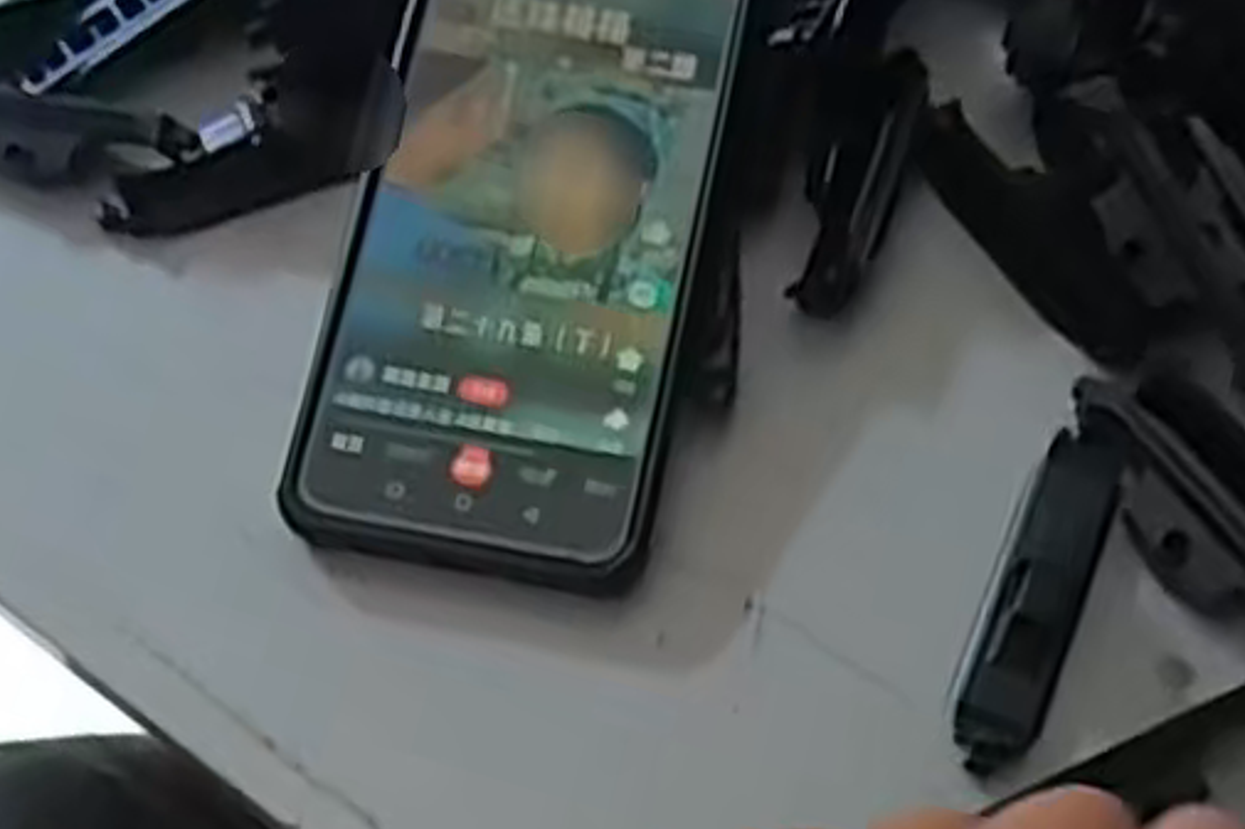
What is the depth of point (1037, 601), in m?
0.325
